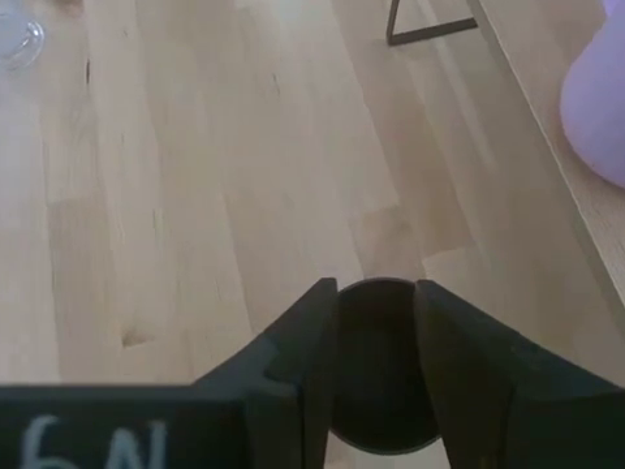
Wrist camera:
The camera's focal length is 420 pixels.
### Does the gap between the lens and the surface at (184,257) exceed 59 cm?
nope

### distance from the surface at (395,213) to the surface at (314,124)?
Approximately 10.6 cm.

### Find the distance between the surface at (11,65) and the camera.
Close to 40.0 cm.

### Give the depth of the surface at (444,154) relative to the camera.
It's about 35.2 cm away.

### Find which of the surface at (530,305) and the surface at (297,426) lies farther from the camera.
I think the surface at (530,305).

